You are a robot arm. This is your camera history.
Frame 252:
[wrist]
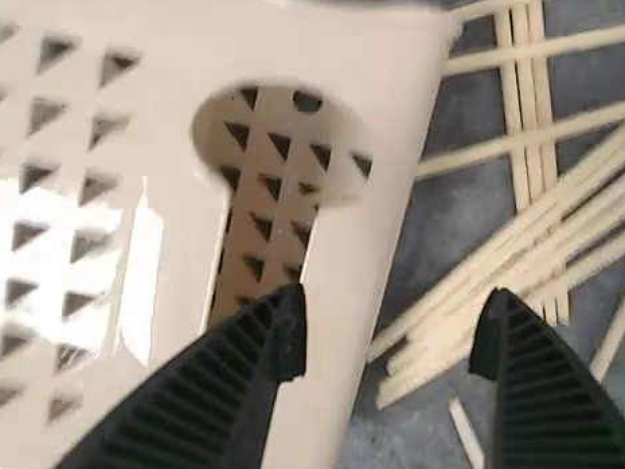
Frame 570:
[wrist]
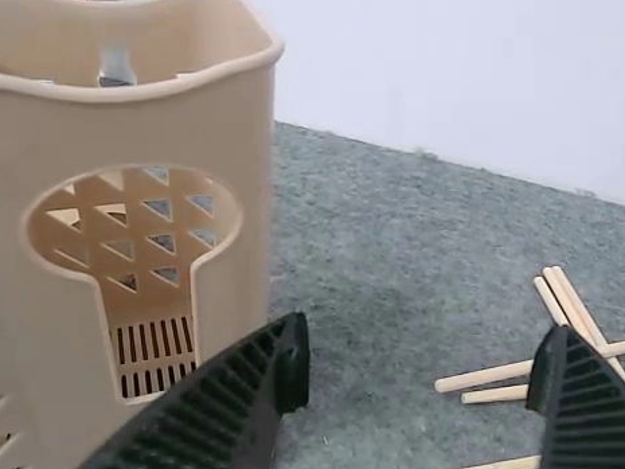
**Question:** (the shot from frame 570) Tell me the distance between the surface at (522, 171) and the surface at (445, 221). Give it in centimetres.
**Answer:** 10.5

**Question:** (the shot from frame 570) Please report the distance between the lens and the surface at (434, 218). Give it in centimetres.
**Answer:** 39.0

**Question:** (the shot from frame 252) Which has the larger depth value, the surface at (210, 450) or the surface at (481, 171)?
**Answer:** surface at (481, 171)

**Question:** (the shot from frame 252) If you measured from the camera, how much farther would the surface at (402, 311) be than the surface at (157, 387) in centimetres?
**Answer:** 16.2

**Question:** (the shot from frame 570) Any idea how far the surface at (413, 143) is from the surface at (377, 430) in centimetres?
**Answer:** 27.6

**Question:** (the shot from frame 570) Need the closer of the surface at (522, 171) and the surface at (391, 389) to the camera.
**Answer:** surface at (391, 389)

